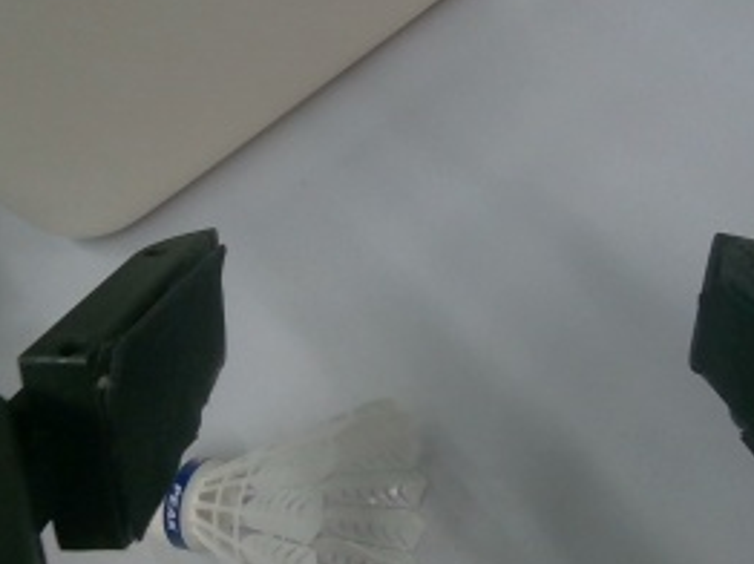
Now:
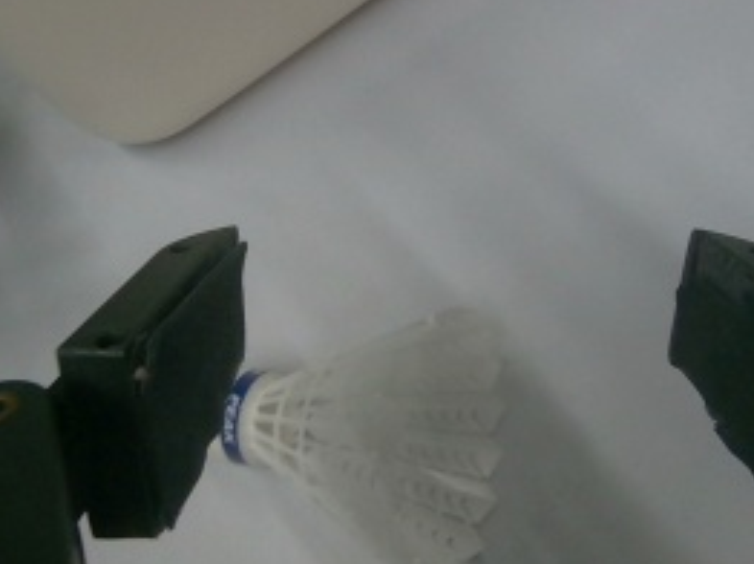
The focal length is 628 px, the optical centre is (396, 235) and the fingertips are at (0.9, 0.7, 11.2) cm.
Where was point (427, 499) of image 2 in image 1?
out of view
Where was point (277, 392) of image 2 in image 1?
[216, 480]
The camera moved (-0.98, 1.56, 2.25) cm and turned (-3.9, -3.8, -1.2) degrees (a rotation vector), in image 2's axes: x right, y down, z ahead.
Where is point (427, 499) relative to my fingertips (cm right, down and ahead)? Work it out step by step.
Same point in image 1: out of view, so can't triangulate
Depth ≈ 17.1 cm
Right of the camera = (x - centre x) · depth / focal length = (427 - 396) · 17.1 / 628 = 0.8 cm
Down from the camera = (y - centre y) · depth / focal length = (499 - 235) · 17.1 / 628 = 7.2 cm
Offset = (right, down, depth) - fingertips = (0.8, 7.2, 17.1) - (0.9, 0.7, 11.2) = (-0.1, 6.5, 5.9) cm
Would the fingertips close on that exact spot? no
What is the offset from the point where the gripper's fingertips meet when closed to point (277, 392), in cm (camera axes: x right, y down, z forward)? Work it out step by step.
Same point in image 1: (216, 480)
Lens distortion: small
Without the rotation = (216, 480) rotated by (3.9, 3.8, 1.2) degrees = (259, 425)
Parallax in y = 425 - 392 = 33 px
Pixels from centre = 425 - 235 = 190 px
Depth = (focal length · move down - pixels from centre · move ahead) / parallax = (628 · 1.56 - 190 · 2.25) / 33 = (979.68 - 427.5) / 33 = 552.18 / 33 = 16.7 cm
Right of the camera = (x - centre x) · depth / focal length = (277 - 396) · 16.7 / 628 = -3.2 cm
Down from the camera = (y - centre y) · depth / focal length = (392 - 235) · 16.7 / 628 = 4.2 cm
Offset = (right, down, depth) - fingertips = (-3.2, 4.2, 16.7) - (0.9, 0.7, 11.2) = (-4.1, 3.5, 5.5) cm
Would the fingertips close on that exact spot? no
